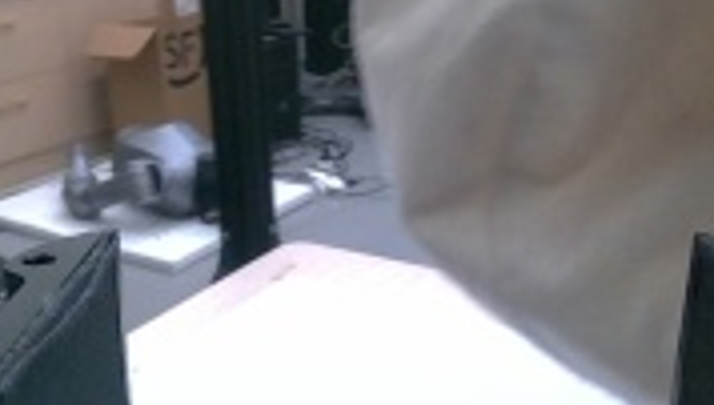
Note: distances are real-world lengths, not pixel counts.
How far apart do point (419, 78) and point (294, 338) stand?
1.433 feet

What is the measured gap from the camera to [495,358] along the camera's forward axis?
0.64 meters

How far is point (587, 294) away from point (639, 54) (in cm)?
7.2

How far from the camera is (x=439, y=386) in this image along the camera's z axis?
23.75 inches

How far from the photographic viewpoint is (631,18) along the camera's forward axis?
250 millimetres

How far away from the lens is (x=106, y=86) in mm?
3599

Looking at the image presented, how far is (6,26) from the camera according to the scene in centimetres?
317.3

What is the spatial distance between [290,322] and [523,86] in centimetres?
47.0

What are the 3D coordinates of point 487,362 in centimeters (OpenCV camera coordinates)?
(9.4, 11.7, 63.4)

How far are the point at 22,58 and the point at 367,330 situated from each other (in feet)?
9.60

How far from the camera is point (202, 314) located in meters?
0.73

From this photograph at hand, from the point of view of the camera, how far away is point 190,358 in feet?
2.12

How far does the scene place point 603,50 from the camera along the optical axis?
0.25m

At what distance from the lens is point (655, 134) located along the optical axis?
256 mm

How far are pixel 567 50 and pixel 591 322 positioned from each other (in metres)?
0.08

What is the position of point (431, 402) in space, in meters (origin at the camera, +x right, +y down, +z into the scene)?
(0.049, 0.136, 0.585)

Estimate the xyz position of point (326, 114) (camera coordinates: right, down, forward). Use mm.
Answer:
(-165, -458, 4614)
